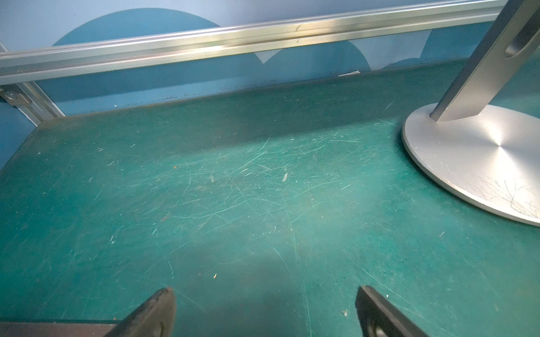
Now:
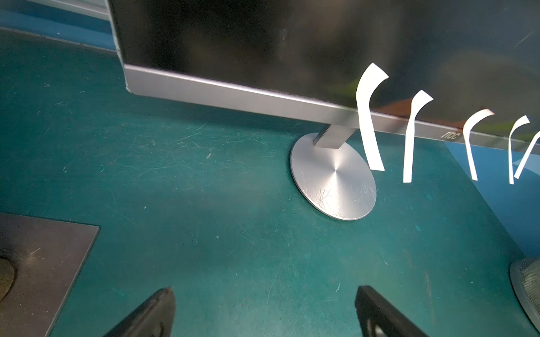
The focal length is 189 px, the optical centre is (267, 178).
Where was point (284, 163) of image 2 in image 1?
[399, 158]
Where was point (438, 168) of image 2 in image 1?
out of view
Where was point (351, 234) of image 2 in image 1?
out of view
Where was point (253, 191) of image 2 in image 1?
[372, 213]
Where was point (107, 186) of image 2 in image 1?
[161, 252]
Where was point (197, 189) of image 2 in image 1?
[283, 230]
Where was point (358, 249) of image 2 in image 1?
out of view
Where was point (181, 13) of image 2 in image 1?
out of view
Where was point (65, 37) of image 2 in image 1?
[120, 105]
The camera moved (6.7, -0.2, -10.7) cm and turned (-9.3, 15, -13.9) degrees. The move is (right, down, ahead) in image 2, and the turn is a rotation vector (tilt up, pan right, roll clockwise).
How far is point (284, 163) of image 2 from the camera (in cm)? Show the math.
In image 1: (399, 158)
Lens distortion: small
Corrected for the turn = (399, 158) rotated by (9.3, -15, 13.9) degrees = (342, 155)
Shift in x = 342 - 284 = 58 px
Pixels from centre = 342 - 267 = 75 px
Depth = (focal length * move right - pixels from centre * move ahead) / shift = (189 * 6.7 - 75 * (-10.7)) / 58 = (1266.3 - (-802.5)) / 58 = 2068.8 / 58 = 35.7 cm
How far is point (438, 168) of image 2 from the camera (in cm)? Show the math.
In image 1: out of view, so can't triangulate
Estimated depth ~ 51.5 cm
